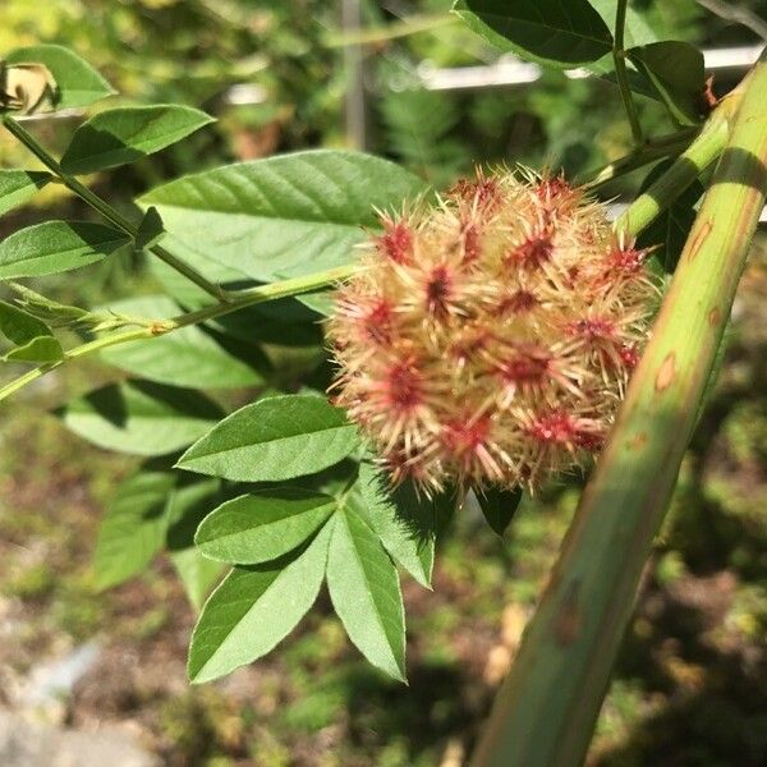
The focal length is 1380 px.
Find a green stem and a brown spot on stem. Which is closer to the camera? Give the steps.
Green stem: at (681, 170), depth ~ 14.4 cm
Brown spot on stem: at (569, 616), depth ~ 9.9 cm
Compare the depths: 9.9 < 14.4
Closer to the camera: brown spot on stem
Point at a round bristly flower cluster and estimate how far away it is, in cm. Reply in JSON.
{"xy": [490, 333], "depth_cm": 12.8}
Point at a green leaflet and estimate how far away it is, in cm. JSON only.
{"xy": [281, 211], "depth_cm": 17.2}
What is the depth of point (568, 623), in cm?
9.9
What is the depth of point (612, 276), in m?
0.133
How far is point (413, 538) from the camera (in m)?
0.149
